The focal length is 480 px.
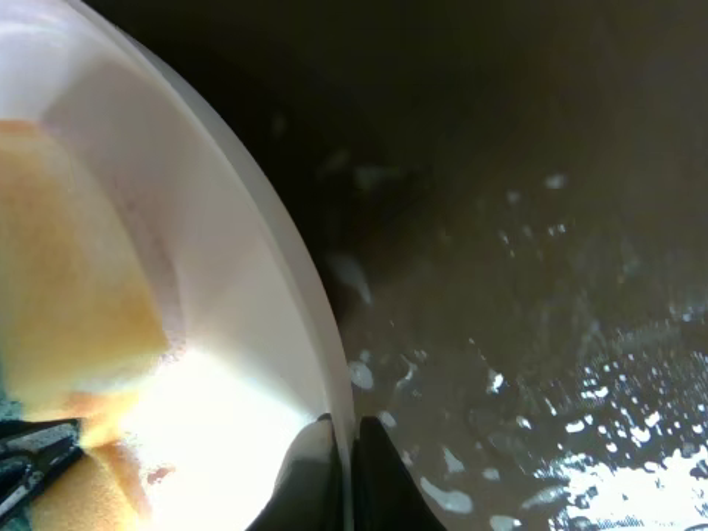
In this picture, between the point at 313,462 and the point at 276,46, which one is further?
the point at 276,46

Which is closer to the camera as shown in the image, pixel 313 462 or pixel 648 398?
pixel 313 462

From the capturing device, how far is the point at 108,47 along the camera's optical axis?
11.1 cm

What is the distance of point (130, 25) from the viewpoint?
0.364ft

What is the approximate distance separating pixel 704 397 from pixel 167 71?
137mm

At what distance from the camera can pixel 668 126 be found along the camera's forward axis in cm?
8.7

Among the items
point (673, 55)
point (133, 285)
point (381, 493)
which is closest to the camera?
point (381, 493)

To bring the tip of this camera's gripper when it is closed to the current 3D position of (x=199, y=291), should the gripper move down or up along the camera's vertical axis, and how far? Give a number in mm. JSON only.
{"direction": "up", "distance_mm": 29}

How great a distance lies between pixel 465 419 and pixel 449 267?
0.129 feet

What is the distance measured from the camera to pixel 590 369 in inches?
4.14

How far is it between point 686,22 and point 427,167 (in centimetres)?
5.1

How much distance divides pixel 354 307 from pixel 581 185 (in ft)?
0.186

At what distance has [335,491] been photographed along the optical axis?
0.222ft

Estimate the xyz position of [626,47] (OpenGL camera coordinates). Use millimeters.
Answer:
(49, 39, -86)

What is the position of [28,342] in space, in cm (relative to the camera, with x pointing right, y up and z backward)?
(-6.8, -1.6, -9.8)

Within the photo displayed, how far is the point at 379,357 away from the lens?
119 mm

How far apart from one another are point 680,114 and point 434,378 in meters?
0.074

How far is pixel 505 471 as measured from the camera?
119 millimetres

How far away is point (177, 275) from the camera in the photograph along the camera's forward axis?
10.9 centimetres

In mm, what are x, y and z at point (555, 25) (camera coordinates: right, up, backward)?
(37, 44, -88)

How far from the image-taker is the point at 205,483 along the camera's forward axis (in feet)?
0.390

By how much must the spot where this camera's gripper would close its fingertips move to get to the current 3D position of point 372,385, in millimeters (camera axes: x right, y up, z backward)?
(6, 4, -28)

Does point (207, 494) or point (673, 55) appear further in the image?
point (207, 494)

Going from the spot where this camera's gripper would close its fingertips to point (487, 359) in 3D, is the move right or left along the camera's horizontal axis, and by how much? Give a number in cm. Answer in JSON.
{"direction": "right", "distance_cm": 3.3}

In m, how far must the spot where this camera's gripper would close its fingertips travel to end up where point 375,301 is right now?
0.034

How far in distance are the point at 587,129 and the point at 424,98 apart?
0.032 m

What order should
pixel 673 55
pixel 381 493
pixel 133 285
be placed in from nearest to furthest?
1. pixel 381 493
2. pixel 673 55
3. pixel 133 285
